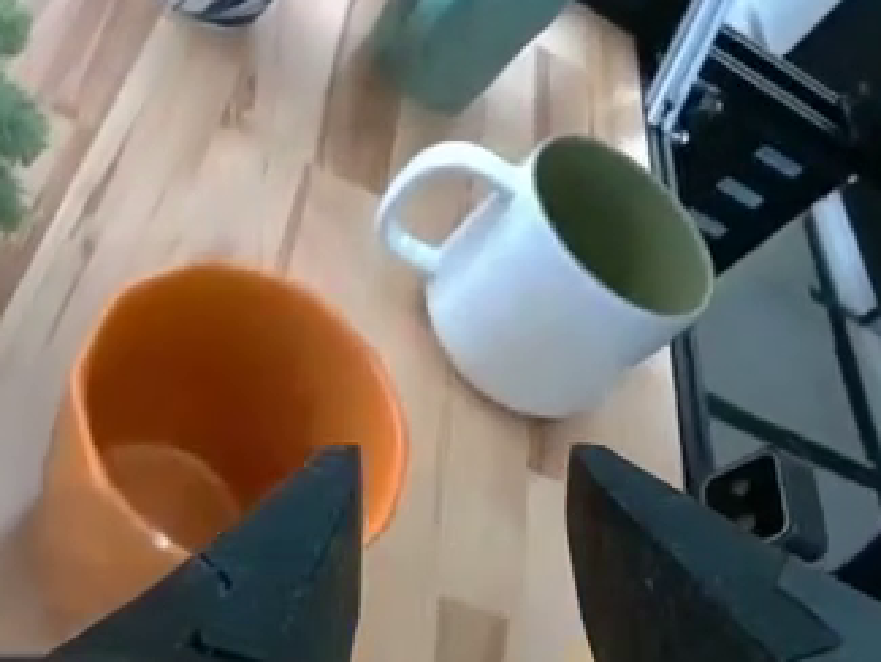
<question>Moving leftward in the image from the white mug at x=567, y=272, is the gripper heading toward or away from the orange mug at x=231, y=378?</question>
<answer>Toward.</answer>
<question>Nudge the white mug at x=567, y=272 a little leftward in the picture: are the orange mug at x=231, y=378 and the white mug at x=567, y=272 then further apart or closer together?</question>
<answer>Closer together.</answer>
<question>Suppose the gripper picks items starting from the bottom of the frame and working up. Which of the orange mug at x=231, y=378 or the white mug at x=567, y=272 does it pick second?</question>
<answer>The white mug.</answer>
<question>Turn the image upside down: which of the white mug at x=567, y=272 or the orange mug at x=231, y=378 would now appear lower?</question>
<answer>The white mug.</answer>
